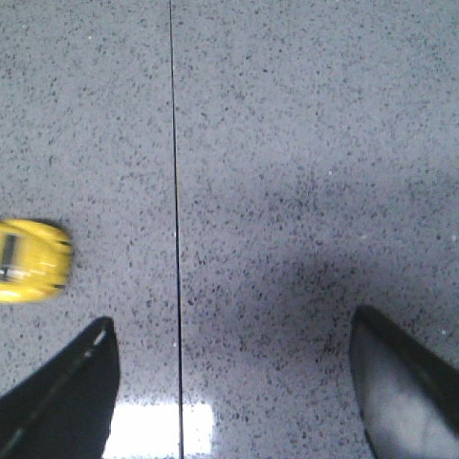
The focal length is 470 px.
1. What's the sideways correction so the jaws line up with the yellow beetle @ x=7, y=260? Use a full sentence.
Centering the tool tip on the yellow beetle @ x=7, y=260 calls for a sideways translation of 11.9 cm left.
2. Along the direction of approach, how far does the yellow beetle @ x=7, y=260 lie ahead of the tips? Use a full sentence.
Only counting the approach direction, the yellow beetle @ x=7, y=260 is forward of the fingertip plane by 12.3 cm.
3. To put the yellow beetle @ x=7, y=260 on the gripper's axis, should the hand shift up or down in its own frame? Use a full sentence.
To aim directly at the yellow beetle @ x=7, y=260, the end effector must shift, in its own frame, down.
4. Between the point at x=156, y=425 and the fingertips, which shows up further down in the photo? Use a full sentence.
The point at x=156, y=425 is further down in the photo.
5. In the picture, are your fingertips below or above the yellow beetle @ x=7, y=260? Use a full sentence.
In the picture, the fingertips are below the yellow beetle @ x=7, y=260.
